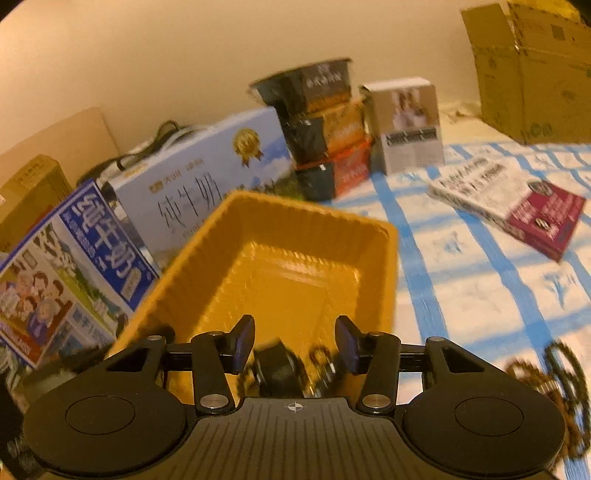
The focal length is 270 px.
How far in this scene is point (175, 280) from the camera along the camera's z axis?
0.25 m

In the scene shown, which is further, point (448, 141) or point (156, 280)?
point (448, 141)

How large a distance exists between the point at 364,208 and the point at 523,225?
0.875 feet

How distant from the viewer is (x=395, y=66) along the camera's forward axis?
33.20 inches

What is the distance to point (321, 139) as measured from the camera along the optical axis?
450 mm

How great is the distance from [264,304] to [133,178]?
0.746 ft

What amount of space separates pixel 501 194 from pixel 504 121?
1.500 ft

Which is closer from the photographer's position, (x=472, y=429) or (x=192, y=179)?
(x=472, y=429)

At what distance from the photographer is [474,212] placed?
35.5cm

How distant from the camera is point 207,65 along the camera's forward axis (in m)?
0.91

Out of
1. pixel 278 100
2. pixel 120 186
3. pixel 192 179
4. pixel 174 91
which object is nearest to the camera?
pixel 120 186

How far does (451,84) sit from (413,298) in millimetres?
1059

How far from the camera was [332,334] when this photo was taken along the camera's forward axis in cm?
27.9

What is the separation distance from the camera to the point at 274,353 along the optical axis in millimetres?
222

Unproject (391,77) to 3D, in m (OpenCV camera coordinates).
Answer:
(0.382, -0.702, 0.875)

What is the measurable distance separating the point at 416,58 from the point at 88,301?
1.25m

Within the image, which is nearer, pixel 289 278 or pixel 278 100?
pixel 289 278

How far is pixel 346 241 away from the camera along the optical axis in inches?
13.23

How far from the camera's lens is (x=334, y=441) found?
0.04 metres

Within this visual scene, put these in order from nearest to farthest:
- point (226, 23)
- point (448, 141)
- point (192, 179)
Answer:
point (192, 179)
point (448, 141)
point (226, 23)

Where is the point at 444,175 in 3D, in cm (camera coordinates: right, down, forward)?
(27.1, -14.5, 43.1)

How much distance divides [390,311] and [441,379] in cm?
17.4

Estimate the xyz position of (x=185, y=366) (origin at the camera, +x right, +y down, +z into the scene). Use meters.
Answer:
(-0.037, 0.037, 0.082)
